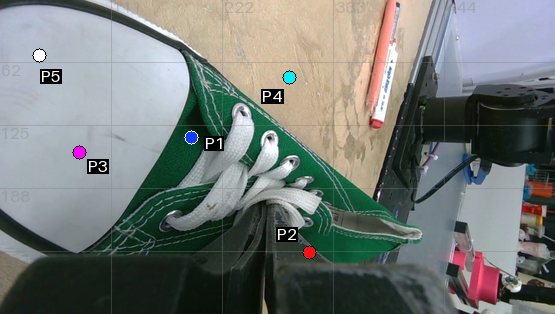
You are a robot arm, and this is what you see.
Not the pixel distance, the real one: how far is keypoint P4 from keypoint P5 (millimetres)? 149 millimeters
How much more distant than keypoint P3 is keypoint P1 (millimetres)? 26 millimeters
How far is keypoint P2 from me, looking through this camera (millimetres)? 81 millimeters
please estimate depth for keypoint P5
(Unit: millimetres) 66 millimeters
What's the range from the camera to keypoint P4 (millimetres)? 197 millimeters
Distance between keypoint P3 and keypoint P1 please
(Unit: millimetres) 34 millimeters
